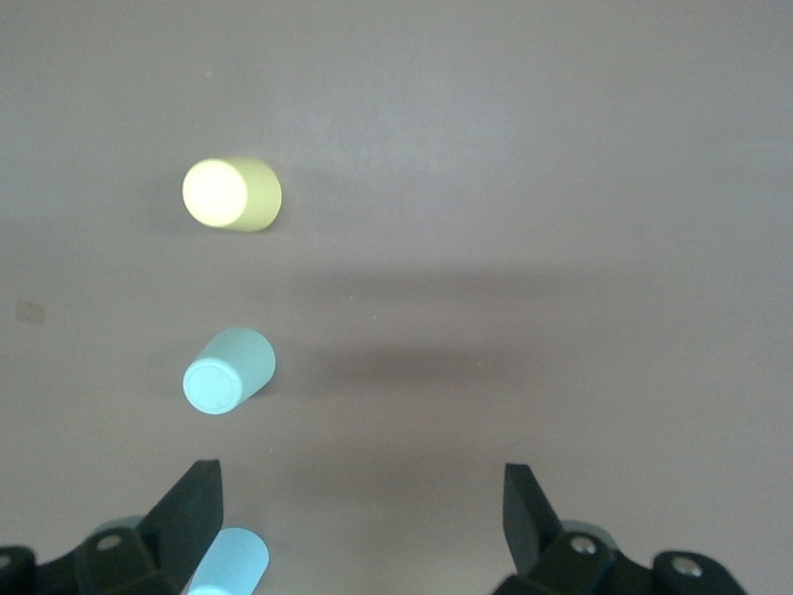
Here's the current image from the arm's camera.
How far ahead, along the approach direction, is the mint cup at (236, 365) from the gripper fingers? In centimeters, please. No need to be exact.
29 cm

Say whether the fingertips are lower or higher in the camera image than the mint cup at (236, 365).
lower

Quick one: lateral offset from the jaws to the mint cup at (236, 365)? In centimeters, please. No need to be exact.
left: 14 cm

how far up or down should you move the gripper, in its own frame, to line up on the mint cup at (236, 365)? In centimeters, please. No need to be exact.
down: 4 cm

